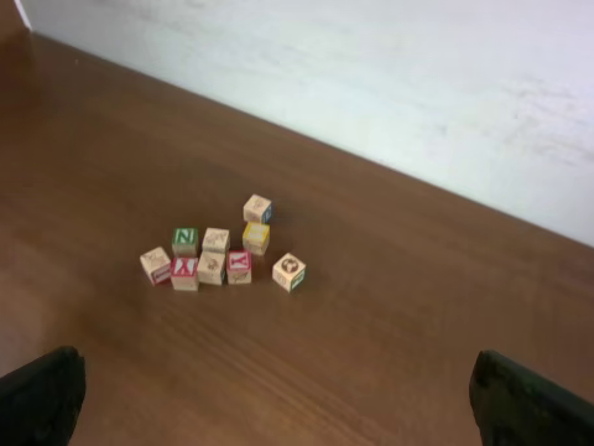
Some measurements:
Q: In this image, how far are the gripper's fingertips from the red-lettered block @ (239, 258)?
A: 42.6 cm
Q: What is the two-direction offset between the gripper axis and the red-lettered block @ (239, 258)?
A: left 5.0 cm; down 18.7 cm
